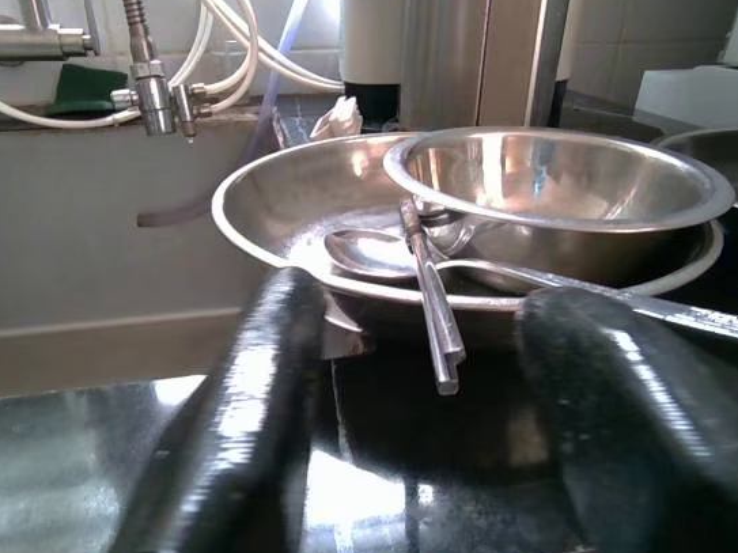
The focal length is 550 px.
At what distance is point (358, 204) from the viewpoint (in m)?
0.269

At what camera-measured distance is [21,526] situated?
4.52 inches

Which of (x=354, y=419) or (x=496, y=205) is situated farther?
(x=496, y=205)

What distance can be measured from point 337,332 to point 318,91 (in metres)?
0.397

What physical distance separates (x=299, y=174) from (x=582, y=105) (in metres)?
0.393

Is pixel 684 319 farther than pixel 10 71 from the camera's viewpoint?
No

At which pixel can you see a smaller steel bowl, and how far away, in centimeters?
(556, 180), 24.8 centimeters

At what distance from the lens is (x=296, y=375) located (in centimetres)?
6.8

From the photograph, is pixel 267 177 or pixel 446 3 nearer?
pixel 267 177

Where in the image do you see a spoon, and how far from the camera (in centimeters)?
[366, 250], 22.4 centimeters

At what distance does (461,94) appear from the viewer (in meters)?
0.371

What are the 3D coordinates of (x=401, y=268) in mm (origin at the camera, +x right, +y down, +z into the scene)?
(13, -3, 213)

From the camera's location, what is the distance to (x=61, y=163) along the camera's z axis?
51.0cm

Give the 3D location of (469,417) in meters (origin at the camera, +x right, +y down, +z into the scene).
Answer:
(0.027, 0.039, 0.150)

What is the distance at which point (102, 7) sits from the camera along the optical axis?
19.49 inches

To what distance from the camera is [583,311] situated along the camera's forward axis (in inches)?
3.25

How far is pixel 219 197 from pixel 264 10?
0.395m

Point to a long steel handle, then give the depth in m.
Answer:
[434, 305], 0.142 m

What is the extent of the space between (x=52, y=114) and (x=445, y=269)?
18.15 inches

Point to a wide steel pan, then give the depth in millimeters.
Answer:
(279, 208), 241 millimeters

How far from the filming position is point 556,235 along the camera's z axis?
0.175m
